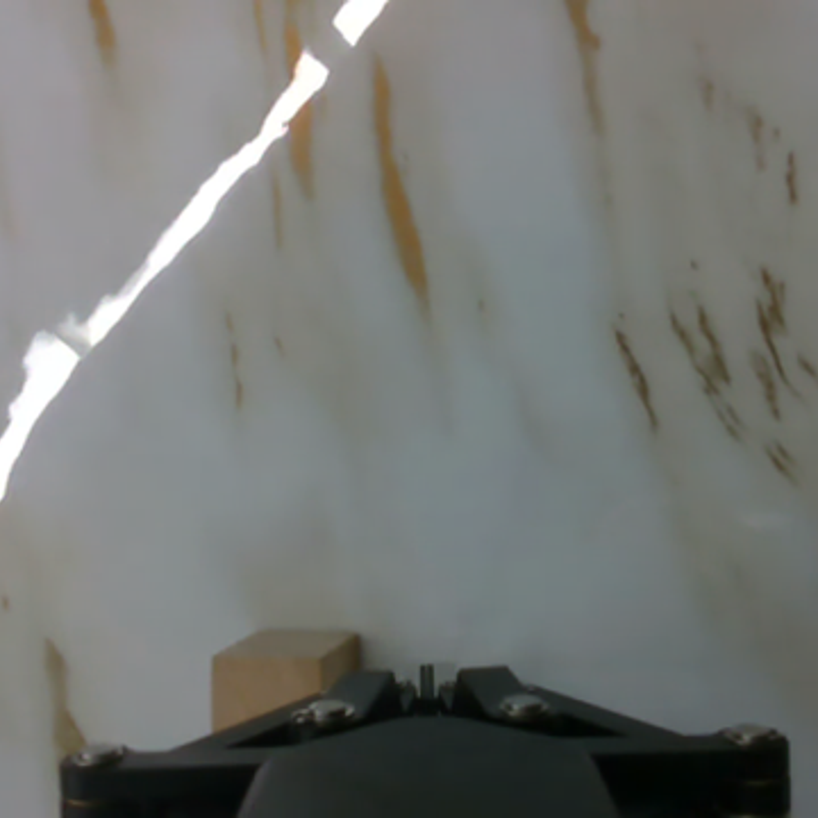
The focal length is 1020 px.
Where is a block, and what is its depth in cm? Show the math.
Pixel: (282, 666)
Edges: (211, 693), (357, 634)
Size in pixels = √((357 − 211)² + (693 − 634)²) = 157 px
Physical size ≈ 4.0 cm
Distance from the camera = focal length × physical size ÷ size in pixels = 1020 × 4.0 ÷ 157 = 26.0 cm
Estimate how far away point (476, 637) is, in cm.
27.8
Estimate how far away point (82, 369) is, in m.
0.310
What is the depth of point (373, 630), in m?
0.284
